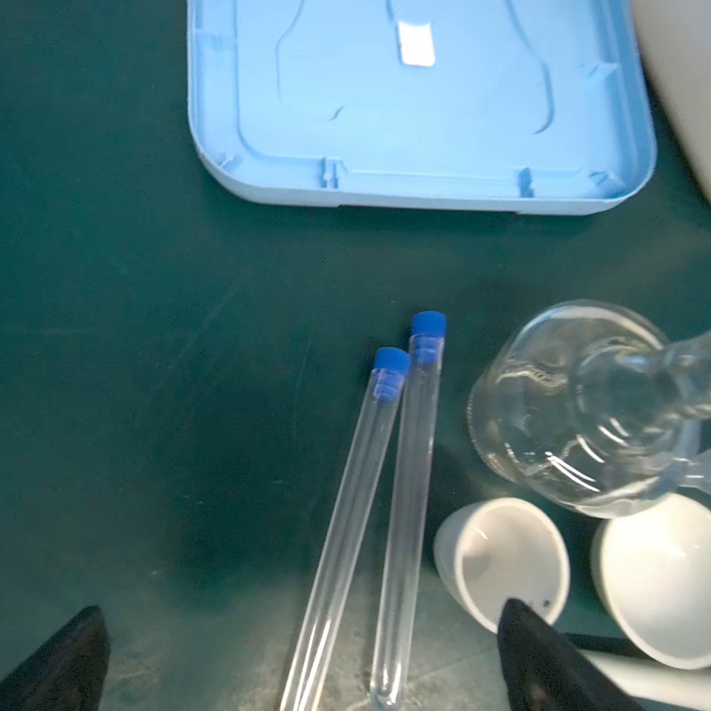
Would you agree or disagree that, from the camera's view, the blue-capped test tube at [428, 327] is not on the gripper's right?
disagree
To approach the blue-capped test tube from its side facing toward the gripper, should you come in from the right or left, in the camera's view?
left
